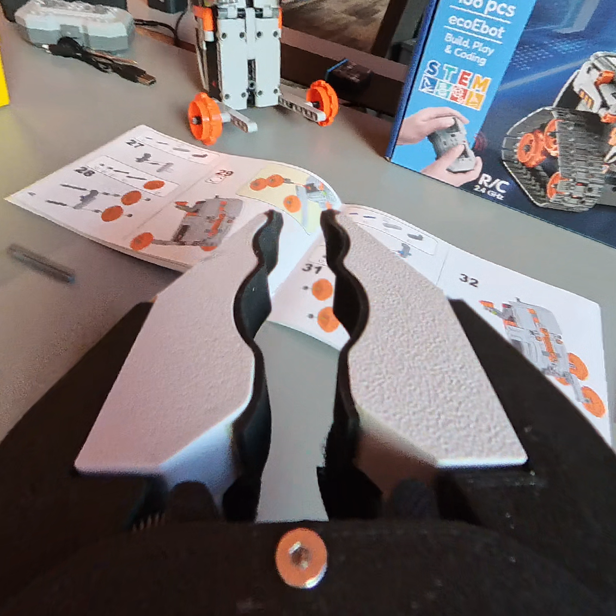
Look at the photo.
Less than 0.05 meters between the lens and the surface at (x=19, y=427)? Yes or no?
no

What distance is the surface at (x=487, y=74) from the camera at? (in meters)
About 0.289 meters from the camera.

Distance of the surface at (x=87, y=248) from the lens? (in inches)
About 10.1 inches from the camera.

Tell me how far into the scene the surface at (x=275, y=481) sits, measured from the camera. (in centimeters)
I'd estimate 19.1 centimeters.

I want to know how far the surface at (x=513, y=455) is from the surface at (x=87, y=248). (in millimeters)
They're about 255 millimeters apart.

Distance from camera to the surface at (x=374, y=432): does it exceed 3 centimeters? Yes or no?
yes

